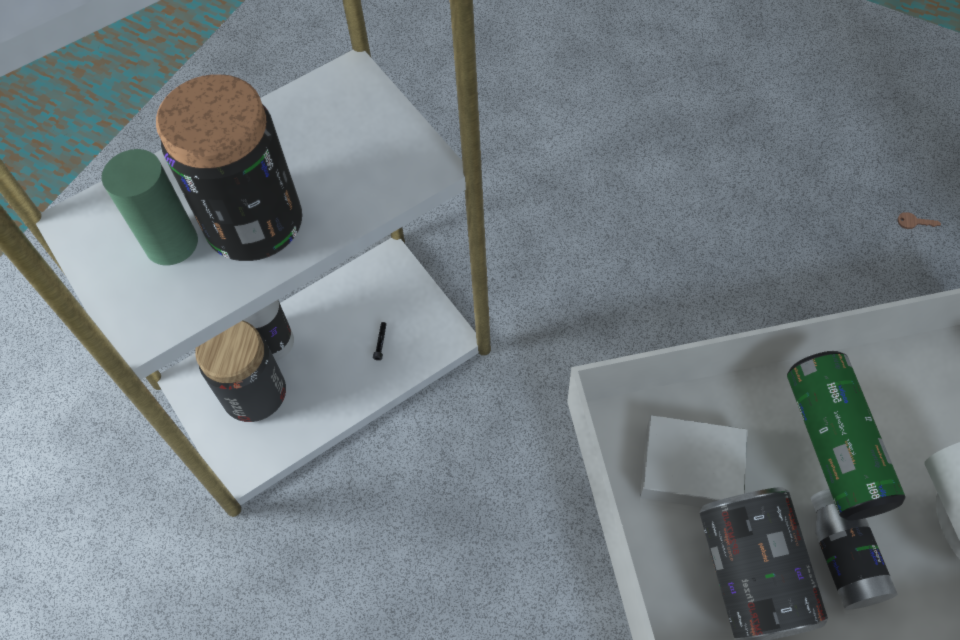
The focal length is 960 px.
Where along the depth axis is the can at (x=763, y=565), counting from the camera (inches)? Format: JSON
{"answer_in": 29.3}
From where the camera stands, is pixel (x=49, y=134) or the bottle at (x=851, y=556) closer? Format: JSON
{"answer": "bottle at (x=851, y=556)"}
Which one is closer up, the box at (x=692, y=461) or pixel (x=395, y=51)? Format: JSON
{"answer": "box at (x=692, y=461)"}
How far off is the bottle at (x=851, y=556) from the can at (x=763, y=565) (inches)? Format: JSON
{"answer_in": 3.8}
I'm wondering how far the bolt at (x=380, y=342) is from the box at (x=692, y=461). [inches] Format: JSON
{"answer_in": 12.2}
